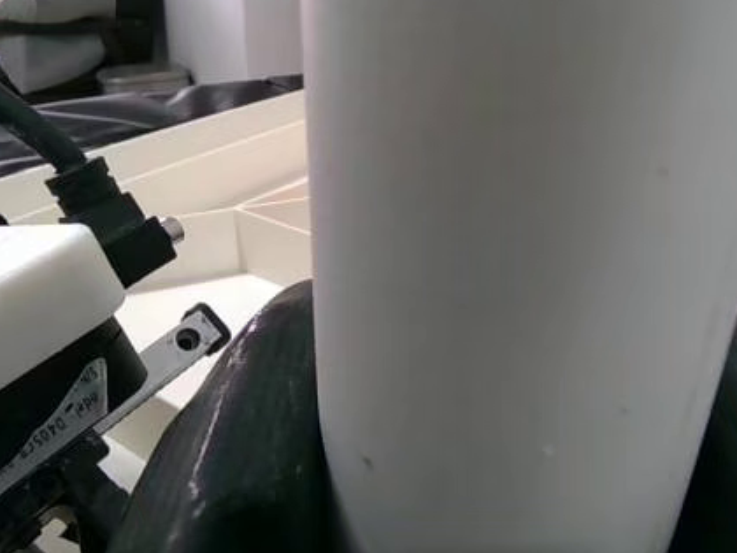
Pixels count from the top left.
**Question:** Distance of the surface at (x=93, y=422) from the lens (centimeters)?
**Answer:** 11.3 centimeters

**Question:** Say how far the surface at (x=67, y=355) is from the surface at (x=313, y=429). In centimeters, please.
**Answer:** 5.8 centimeters

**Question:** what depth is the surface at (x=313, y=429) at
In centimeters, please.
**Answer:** 6.3 centimeters

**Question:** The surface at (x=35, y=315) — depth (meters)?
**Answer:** 0.100 meters

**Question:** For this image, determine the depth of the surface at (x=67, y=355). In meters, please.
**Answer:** 0.106 meters

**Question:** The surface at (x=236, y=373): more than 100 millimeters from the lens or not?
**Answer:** no

